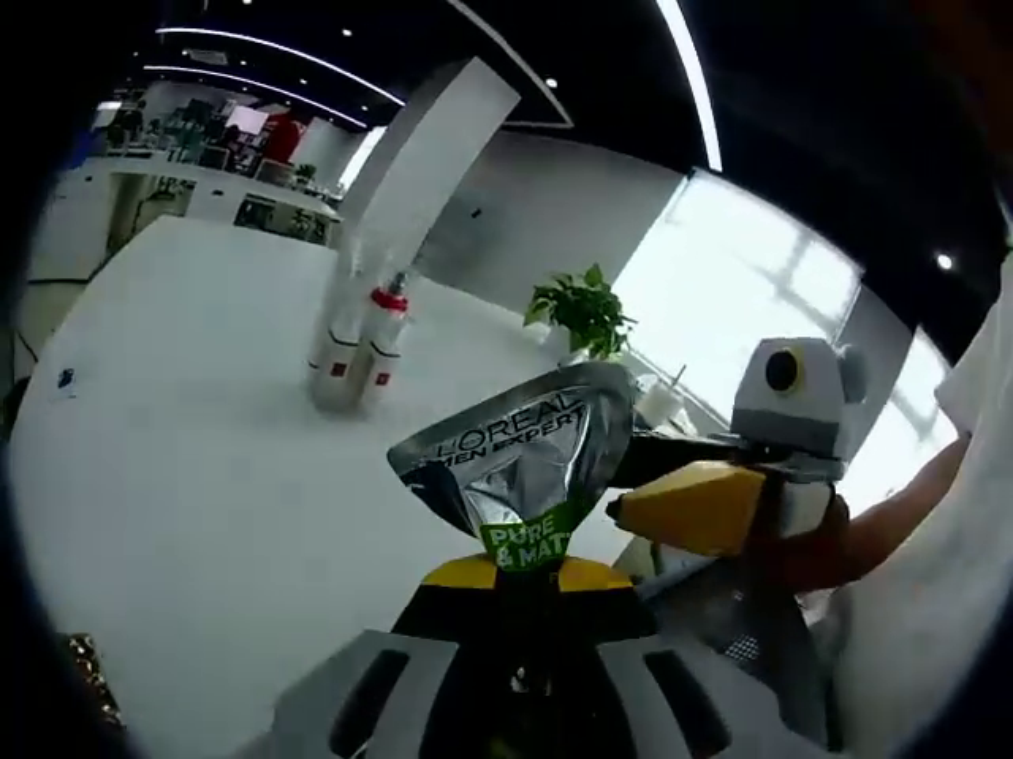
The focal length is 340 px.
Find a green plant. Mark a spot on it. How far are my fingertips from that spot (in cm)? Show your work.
Where the fingertips would meet: at (514, 528), depth: about 12.4 cm
Green plant: at (581, 304), depth: about 113.7 cm
Ahead = object depth - fingertip depth = 113.7 - 12.4 = 101.3 cm
Right of the fingertips: about 21.5 cm
Down from the fingertips: about -38.5 cm
Distance = sqrt(ahead^2 + right^2 + down^2) = sqrt(101.3^2 + 21.5^2 + (-38.5)^2) = 110.5 cm
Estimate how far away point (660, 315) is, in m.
2.331
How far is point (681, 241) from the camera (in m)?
2.213
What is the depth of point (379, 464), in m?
0.290
